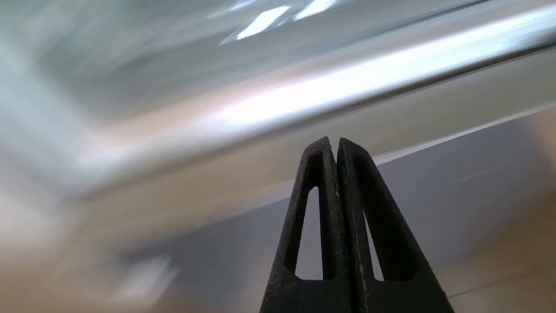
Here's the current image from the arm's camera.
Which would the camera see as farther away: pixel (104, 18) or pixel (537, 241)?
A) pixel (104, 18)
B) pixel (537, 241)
B)
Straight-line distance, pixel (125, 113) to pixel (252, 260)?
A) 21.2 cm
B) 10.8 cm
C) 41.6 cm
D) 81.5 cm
A)
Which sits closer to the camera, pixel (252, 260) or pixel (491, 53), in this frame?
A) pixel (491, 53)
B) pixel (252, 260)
A)
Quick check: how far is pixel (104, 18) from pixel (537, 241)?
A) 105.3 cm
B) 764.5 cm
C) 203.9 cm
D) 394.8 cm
A)
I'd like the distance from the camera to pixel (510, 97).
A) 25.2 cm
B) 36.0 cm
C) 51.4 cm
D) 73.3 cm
B)
